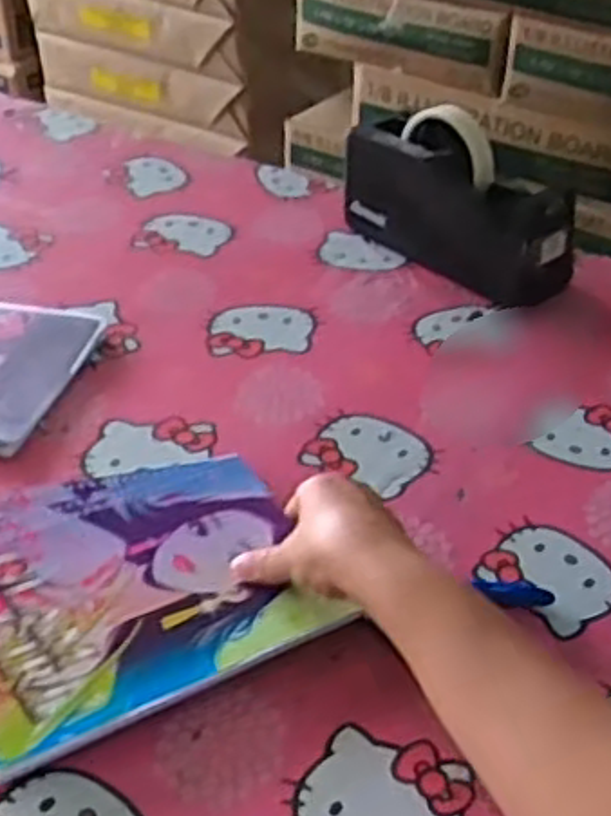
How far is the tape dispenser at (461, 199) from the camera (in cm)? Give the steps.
Opposite edges: (346, 140), (574, 256)
True size ≈ 21.4 cm
Size in pixels = sqrt((574 - 346)^2 + (256 - 140)^2) = 256 px
Focal length ≈ 1040 px
Depth = focal length * true size / size in pixels = 1040 * 21.4 / 256 = 86.9 cm
